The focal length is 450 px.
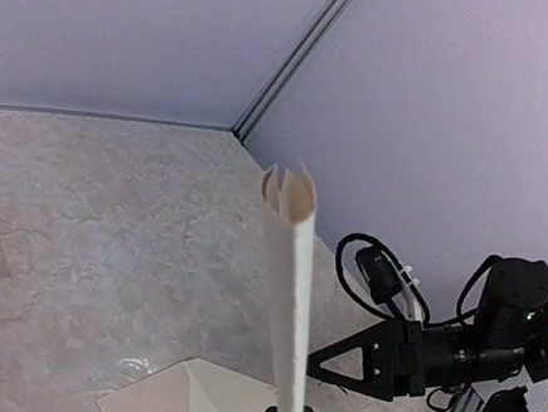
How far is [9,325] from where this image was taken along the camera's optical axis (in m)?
0.342

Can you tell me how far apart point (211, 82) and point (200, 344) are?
1.764 feet

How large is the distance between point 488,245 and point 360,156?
301 mm

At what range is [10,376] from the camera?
31.0 centimetres

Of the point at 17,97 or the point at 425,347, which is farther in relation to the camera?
the point at 17,97

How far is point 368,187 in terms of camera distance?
2.826ft

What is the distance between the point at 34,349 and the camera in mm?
343

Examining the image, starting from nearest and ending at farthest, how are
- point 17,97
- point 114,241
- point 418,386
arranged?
point 418,386 < point 114,241 < point 17,97

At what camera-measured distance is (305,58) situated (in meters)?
0.928

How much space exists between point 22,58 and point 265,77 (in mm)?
524

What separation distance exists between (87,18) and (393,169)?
598mm

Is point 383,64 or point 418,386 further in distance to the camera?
point 383,64

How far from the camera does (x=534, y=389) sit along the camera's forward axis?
1.636ft

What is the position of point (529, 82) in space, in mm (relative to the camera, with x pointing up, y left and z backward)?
(216, -447, -670)

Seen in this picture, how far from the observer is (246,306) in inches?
22.27

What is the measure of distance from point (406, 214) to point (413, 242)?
0.055 m

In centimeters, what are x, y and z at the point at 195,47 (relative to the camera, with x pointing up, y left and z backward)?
(27.7, 13.7, -73.9)

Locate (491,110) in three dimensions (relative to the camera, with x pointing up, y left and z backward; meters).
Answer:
(0.170, -0.387, -0.715)

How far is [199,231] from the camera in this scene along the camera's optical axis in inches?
24.74

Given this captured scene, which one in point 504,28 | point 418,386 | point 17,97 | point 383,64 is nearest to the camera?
point 418,386

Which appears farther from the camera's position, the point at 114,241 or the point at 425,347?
the point at 114,241

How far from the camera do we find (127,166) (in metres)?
0.633

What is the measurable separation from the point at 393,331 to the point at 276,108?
0.705 m
